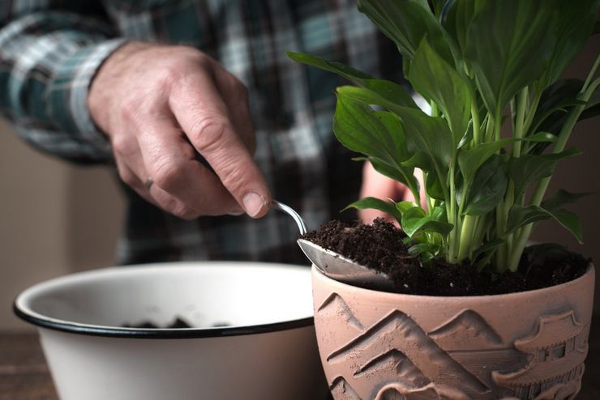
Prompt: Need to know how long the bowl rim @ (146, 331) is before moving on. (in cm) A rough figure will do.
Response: 16

